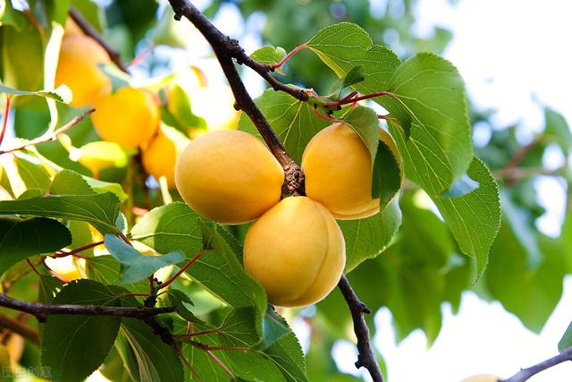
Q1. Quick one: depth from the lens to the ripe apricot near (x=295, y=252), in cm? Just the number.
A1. 46.2

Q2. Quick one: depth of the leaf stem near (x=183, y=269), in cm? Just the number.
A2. 49.7

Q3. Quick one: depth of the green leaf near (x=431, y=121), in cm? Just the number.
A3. 47.8

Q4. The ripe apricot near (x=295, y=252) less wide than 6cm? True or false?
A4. true

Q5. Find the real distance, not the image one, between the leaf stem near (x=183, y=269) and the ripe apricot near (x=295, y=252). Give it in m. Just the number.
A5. 0.062

